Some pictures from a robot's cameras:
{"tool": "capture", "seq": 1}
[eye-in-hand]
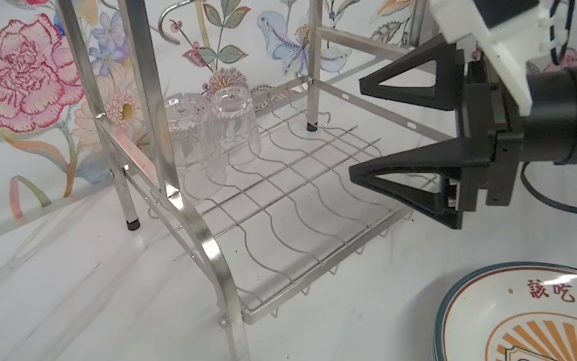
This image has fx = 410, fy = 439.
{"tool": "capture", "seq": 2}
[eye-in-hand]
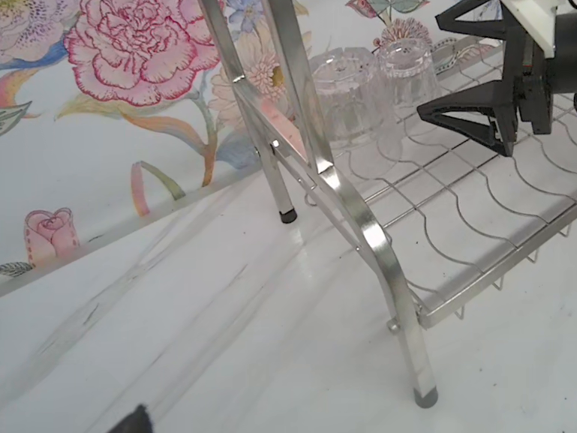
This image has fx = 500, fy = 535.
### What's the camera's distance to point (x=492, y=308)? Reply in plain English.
It's 37.9 centimetres away.

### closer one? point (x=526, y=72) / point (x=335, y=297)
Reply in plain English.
Pretty sure it's point (x=526, y=72).

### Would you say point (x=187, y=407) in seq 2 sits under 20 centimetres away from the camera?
No.

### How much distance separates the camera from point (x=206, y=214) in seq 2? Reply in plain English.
56.7 centimetres.

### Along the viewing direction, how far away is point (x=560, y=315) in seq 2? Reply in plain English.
Roughly 35.6 centimetres from the viewpoint.

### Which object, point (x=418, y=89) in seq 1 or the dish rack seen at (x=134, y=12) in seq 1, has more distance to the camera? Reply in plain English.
Probably point (x=418, y=89) in seq 1.

